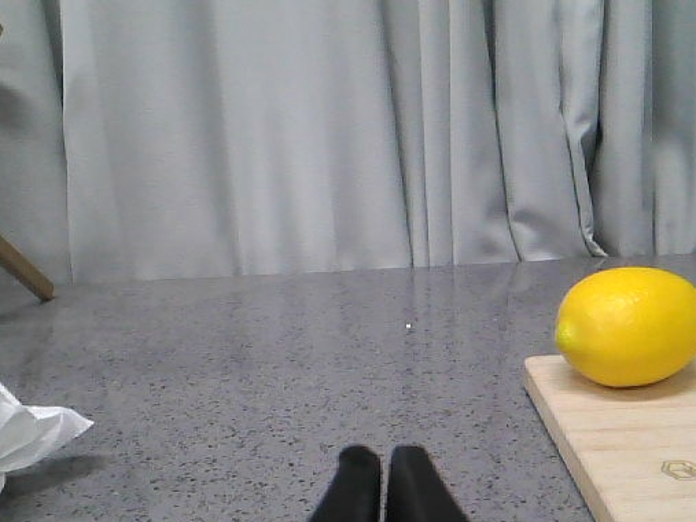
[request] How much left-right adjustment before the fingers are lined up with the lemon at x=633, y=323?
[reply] right: 129 millimeters
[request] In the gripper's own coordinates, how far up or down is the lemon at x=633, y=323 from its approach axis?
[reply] down: 59 millimeters
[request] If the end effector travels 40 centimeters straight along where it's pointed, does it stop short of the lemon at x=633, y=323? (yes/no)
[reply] no
